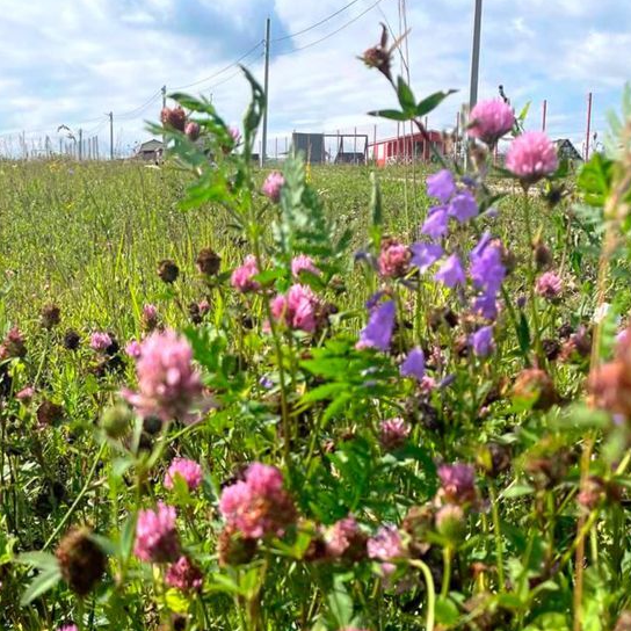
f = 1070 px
How wide is the pink flower cluster at (166, 378) from the gripper's point of view? Tell me briefly. -> I'd put it at 0.029 m.
What distance is the pink flower cluster at (166, 378) from the camera at? Tell me briefly. -> It's about 0.346 m away.
Roughly how long would you say the bud at (81, 560) is? Tell me briefly. -> Looks like 0.023 m.
For my lab report, what is the width of the bud at (81, 560)? Tell me briefly. -> Maybe 0.016 m.
distance camera the bud at (81, 560)
Tell me briefly. -> Close to 0.378 m.
